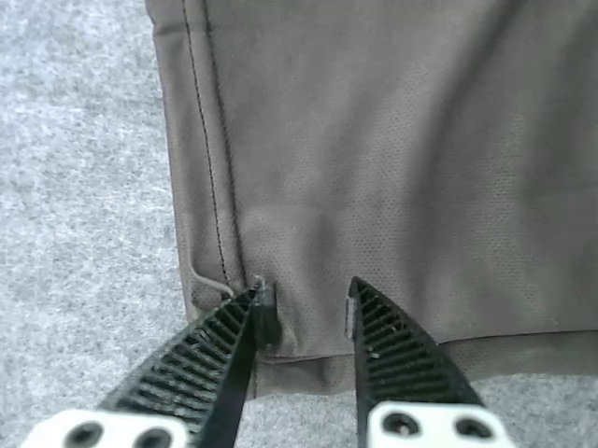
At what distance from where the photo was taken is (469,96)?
145 millimetres

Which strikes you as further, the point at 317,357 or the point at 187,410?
the point at 317,357

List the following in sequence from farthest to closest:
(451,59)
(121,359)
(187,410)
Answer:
1. (121,359)
2. (451,59)
3. (187,410)

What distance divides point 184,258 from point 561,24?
0.151 metres

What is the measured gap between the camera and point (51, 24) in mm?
150

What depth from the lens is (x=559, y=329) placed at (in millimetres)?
152

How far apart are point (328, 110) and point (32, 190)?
0.369ft

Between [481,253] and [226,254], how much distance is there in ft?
0.296

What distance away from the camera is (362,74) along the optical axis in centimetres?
14.6

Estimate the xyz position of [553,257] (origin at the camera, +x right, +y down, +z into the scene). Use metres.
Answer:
(0.093, 0.013, 0.150)

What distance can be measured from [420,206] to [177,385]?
0.100 metres

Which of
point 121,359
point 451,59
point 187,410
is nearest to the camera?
point 187,410

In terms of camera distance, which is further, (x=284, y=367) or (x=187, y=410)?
(x=284, y=367)

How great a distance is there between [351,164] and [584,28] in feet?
0.290

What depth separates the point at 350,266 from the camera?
0.147m

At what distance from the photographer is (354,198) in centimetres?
15.0

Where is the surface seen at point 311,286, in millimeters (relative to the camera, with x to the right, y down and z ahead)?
(8, 23, 146)

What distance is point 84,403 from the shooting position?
0.548 feet

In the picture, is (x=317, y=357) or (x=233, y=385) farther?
(x=317, y=357)

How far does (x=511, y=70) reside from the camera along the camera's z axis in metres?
0.143

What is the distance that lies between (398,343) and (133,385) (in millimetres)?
58

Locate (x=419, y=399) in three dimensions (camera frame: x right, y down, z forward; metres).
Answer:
(0.025, 0.034, 0.082)

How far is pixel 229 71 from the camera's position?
14.8 cm
